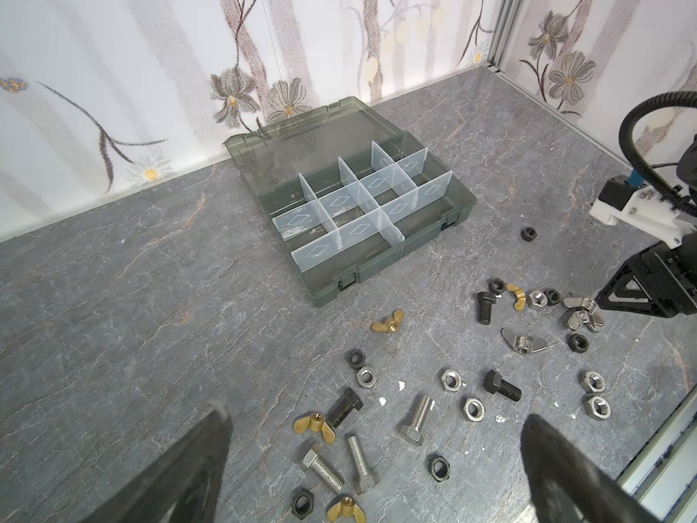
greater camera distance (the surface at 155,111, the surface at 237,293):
The surface at 155,111.
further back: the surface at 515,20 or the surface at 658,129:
The surface at 515,20.
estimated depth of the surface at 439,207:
501 mm.
